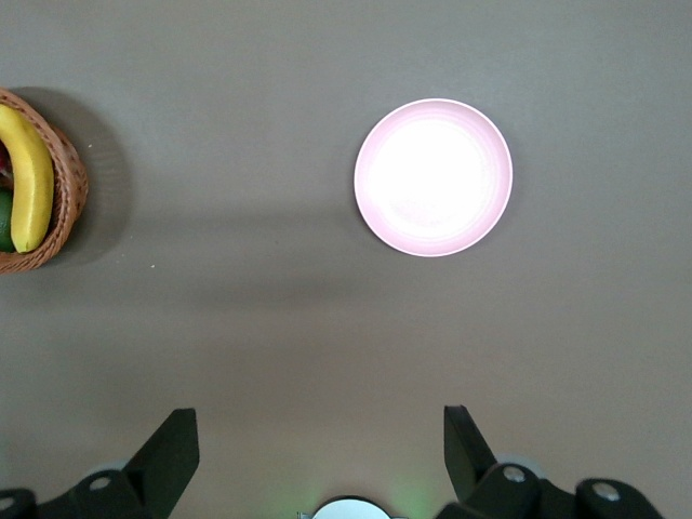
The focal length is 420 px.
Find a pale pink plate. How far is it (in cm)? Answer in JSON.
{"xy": [433, 177], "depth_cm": 53.8}
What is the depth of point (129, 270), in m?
0.62
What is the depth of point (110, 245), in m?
0.61
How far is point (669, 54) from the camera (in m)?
0.48
